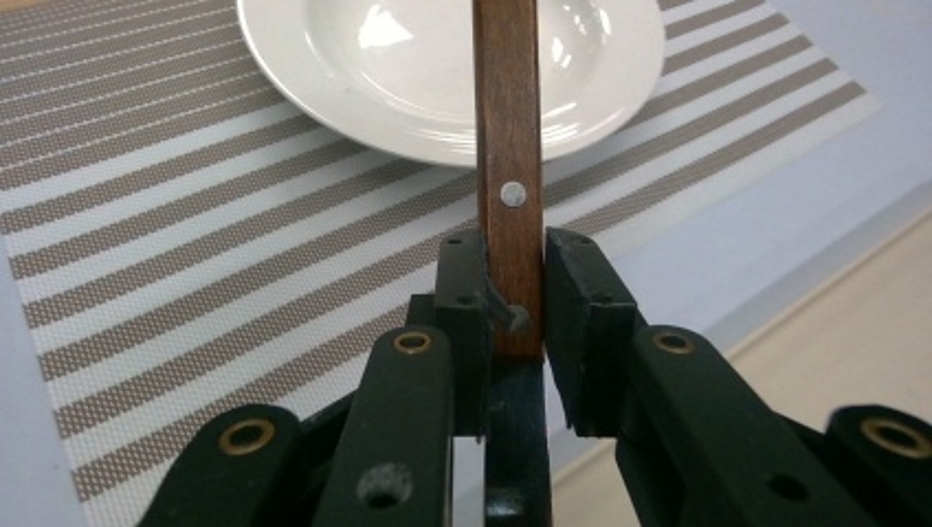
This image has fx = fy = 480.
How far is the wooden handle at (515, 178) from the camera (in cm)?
10.4
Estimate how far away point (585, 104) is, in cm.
22.6
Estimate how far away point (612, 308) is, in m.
0.075
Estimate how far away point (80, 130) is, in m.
0.219
